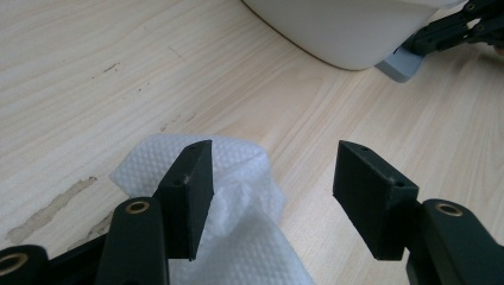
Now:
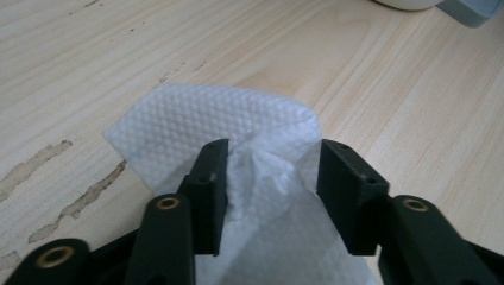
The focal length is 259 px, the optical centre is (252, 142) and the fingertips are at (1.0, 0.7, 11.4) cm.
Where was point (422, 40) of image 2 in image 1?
[362, 94]
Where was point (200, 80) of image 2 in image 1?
[191, 128]
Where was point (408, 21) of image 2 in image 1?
[351, 79]
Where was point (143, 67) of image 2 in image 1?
[148, 119]
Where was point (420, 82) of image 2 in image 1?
[358, 127]
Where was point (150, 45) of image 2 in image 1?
[153, 102]
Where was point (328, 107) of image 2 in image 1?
[288, 148]
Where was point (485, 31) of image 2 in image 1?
[410, 85]
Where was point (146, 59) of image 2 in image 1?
[151, 113]
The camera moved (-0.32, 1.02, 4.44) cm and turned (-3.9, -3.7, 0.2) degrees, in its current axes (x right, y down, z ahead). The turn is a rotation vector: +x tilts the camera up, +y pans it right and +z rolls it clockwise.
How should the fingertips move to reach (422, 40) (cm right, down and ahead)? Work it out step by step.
Match in image 1: (362, 94)
Lens distortion: small
With the camera's turn undone = (362, 94) rotated by (3.9, 3.7, -0.2) degrees = (384, 73)
Parallax in x = 384 - 422 = -38 px
Pixels from centre = 384 - 252 = 132 px
Depth = (focal length * move right - pixels from centre * move ahead) / parallax = (259 * (-0.32) - 132 * 4.44) / (-38) = (-82.88 - 586.08) / (-38) = -668.96 / (-38) = 17.6 cm
Right of the camera ≈ 11.7 cm
Down from the camera ≈ -7.0 cm
Offset = (right, down, depth) - fingertips = (11.7, -7.0, 17.6) - (1.0, 0.7, 11.4) = (10.7, -7.7, 6.2) cm
Between the fingers? no
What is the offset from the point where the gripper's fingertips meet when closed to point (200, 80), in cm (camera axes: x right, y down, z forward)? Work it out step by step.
Match in image 1: (191, 128)
Lens distortion: small
With the camera's turn undone = (191, 128) rotated by (3.9, 3.7, -0.2) degrees = (208, 111)
Parallax in y = 111 - 80 = 31 px
Pixels from centre = 111 - 142 = -31 px
Depth = (focal length * move down - pixels from centre * move ahead) / parallax = (259 * 1.02 - (-31) * 4.44) / 31 = (264.18 - (-137.64)) / 31 = 401.82 / 31 = 13.0 cm
Right of the camera = (x - centre x) * depth / focal length = (200 - 252) * 13.0 / 259 = -2.6 cm
Down from the camera = (y - centre y) * depth / focal length = (80 - 142) * 13.0 / 259 = -3.1 cm
Offset = (right, down, depth) - fingertips = (-2.6, -3.1, 13.0) - (1.0, 0.7, 11.4) = (-3.6, -3.8, 1.6) cm
Between the fingers? no
